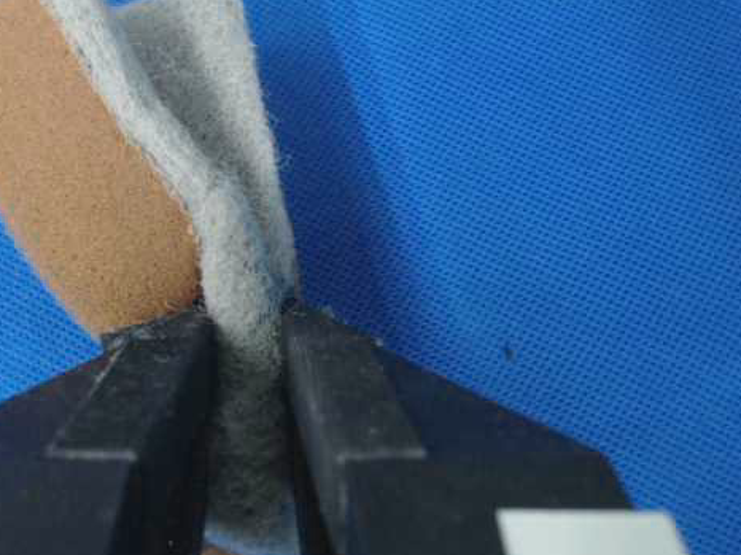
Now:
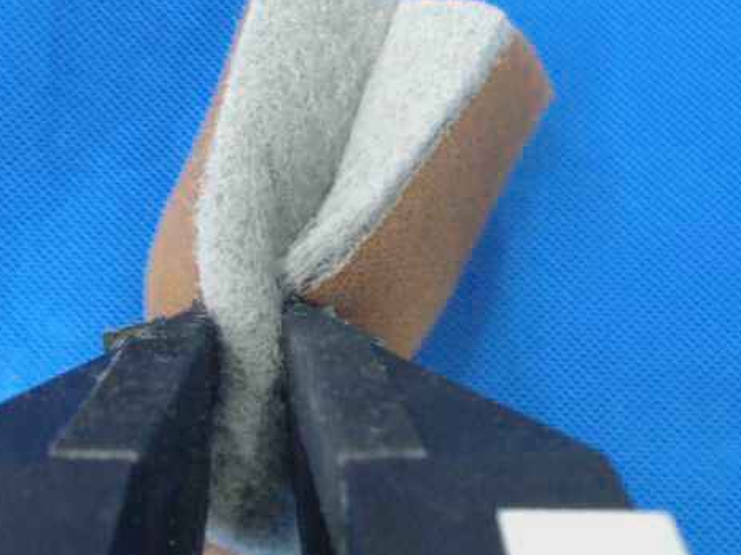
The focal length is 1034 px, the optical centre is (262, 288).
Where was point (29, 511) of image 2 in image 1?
on the gripper
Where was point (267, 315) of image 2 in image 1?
moved
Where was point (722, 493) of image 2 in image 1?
out of view
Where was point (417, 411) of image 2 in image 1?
on the gripper
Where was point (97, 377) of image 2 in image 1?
on the gripper
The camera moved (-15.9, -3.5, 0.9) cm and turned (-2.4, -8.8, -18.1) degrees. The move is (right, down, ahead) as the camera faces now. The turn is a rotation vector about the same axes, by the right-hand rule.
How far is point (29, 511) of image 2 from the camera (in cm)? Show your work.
Match in image 1: it moves with the camera, so can't triangulate
Depth by eye ≈ 7.6 cm
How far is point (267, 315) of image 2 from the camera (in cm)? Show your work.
Match in image 1: it moved, so can't triangulate
Depth by eye ≈ 15.2 cm
